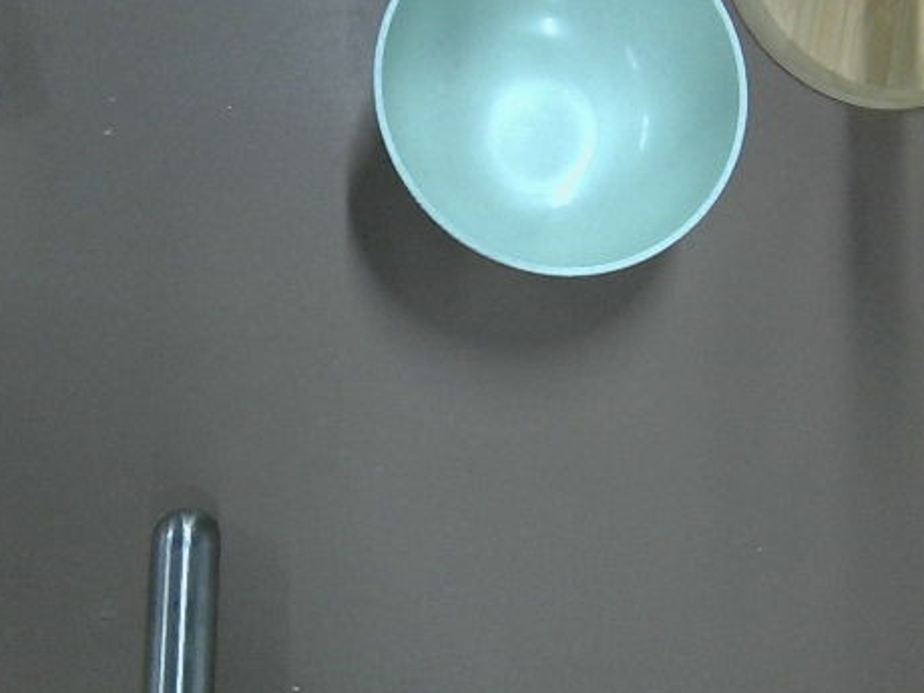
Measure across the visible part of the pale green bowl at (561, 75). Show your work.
Physical size ≈ 13.2 cm
Edges: (376, 88), (744, 88)
Size in the image = 744 - 376 = 368 px
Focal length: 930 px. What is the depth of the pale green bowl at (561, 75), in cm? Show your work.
Depth = focal length * physical size / size in the image = 930 * 13.2 / 368 = 33.4 cm
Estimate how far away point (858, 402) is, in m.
0.388
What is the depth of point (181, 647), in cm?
32.5
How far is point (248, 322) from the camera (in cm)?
35.6
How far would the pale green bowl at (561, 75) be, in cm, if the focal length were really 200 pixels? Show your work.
Depth = focal length * physical size / size in the image = 200 * 13.2 / 368 = 7.2 cm
